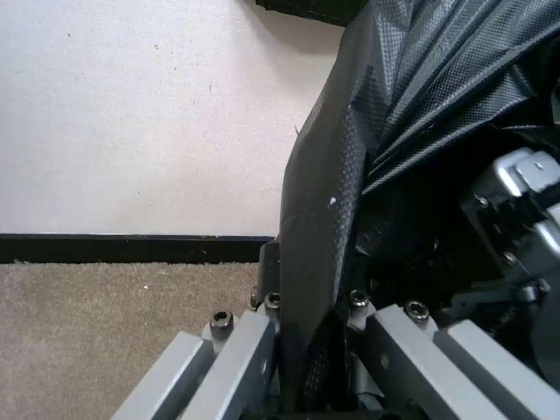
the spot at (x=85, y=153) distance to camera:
46 centimeters
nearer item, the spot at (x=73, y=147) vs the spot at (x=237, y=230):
the spot at (x=73, y=147)
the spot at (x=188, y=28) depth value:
40 centimeters
